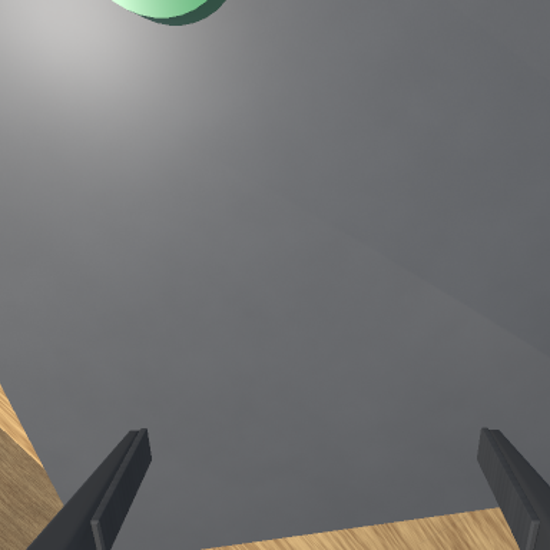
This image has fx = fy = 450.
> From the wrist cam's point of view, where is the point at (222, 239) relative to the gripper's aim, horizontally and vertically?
4.1 cm to the left, 1.7 cm up
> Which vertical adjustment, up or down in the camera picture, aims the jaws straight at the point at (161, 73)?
Up
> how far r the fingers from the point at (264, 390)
About 13.5 cm
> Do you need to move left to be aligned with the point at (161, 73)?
Yes
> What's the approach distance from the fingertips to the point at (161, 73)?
About 11.0 cm
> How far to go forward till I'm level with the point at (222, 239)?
About 11.3 cm
